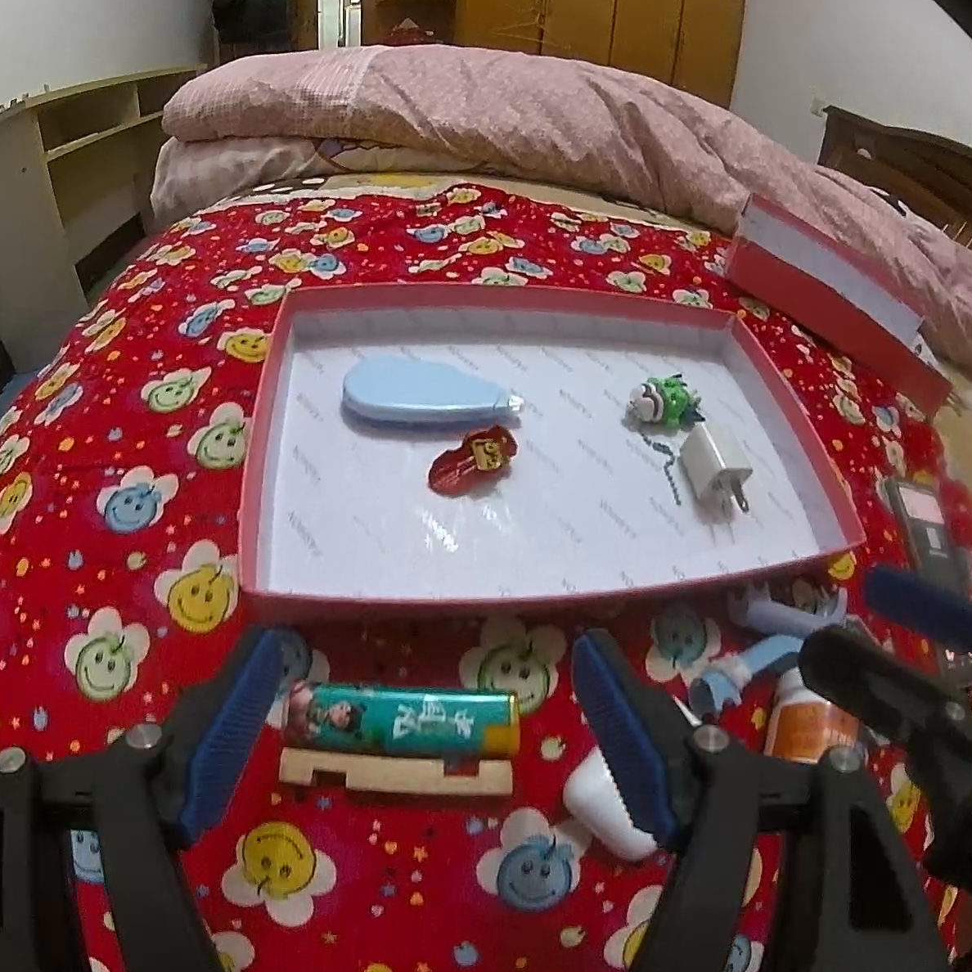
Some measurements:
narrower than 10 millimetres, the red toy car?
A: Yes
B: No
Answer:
B
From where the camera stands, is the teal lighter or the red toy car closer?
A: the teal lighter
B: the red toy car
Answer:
A
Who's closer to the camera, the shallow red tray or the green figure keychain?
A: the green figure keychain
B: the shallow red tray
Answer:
B
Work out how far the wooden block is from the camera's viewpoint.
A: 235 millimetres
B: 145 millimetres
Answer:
B
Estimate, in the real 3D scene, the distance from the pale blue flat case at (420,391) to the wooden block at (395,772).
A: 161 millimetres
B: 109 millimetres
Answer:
A
